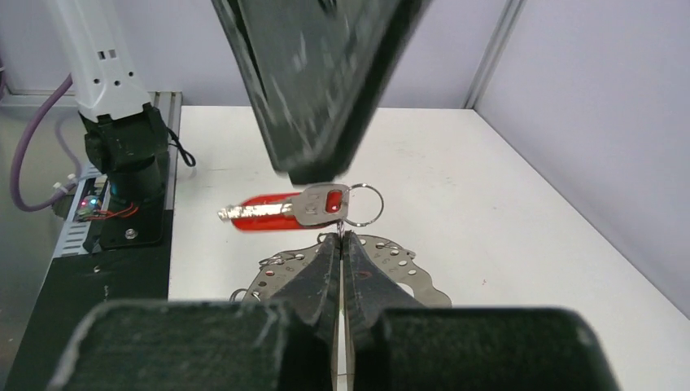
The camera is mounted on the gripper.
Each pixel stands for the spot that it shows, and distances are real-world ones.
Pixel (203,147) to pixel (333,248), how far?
0.555 m
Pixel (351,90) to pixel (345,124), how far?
0.007 m
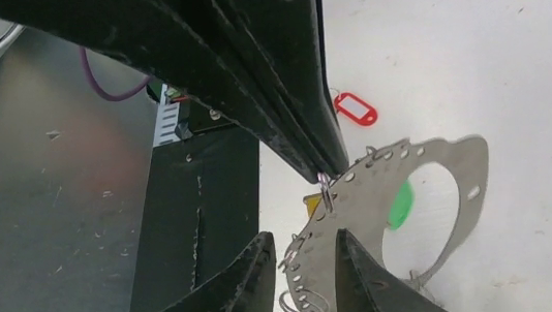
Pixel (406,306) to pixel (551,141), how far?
0.335 m
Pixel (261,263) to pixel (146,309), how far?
0.333 m
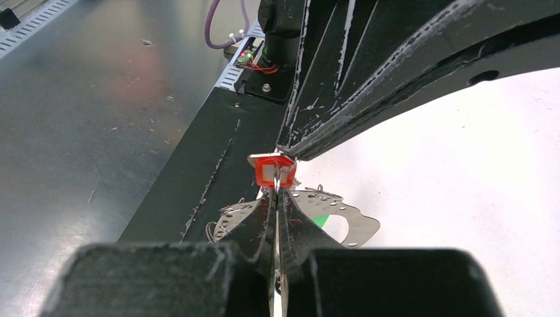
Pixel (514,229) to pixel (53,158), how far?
0.606 m
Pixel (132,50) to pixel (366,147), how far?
0.421 m
